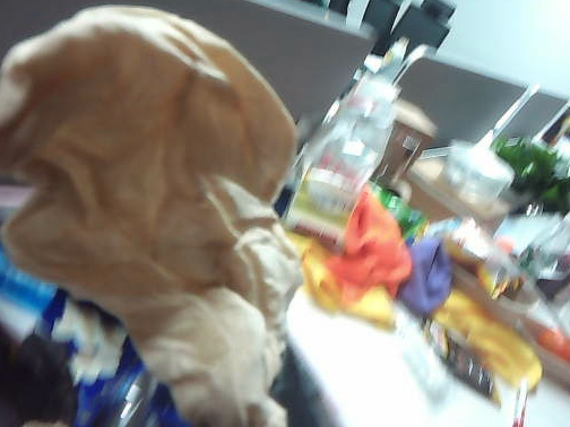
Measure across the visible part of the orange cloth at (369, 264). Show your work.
Real size ≈ 15.6 cm
Endpoints: (352, 301), (393, 218)
Size in pixels = sqrt((393 - 352)^2 + (301 - 218)^2) = 93 px
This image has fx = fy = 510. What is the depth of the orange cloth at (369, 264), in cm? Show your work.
Depth = focal length * real size / size in pixels = 510 * 15.6 / 93 = 85.5 cm
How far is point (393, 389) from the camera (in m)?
0.699
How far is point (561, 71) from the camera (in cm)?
399.6
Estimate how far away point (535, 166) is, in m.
1.393
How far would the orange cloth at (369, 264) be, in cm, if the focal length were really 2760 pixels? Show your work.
Depth = focal length * real size / size in pixels = 2760 * 15.6 / 93 = 463.0 cm
